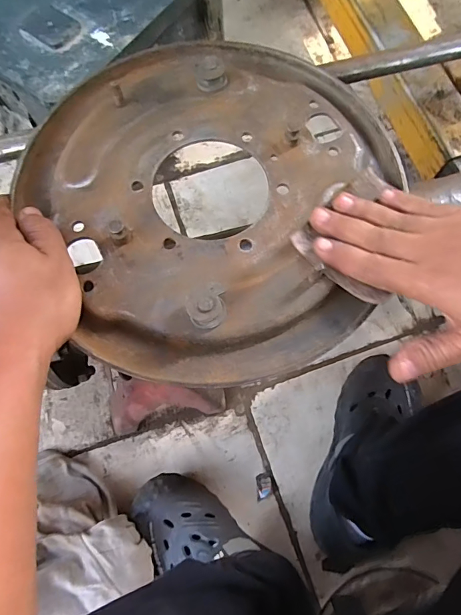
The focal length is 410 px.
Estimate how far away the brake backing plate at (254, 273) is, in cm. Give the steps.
Opposite edges: (11, 189), (407, 189)
Real size: about 30.9 cm
Size in the image = 407 - 11 = 396 px
Distance = focal length * real size / size in the image = 410 * 30.9 / 396 = 32.0 cm
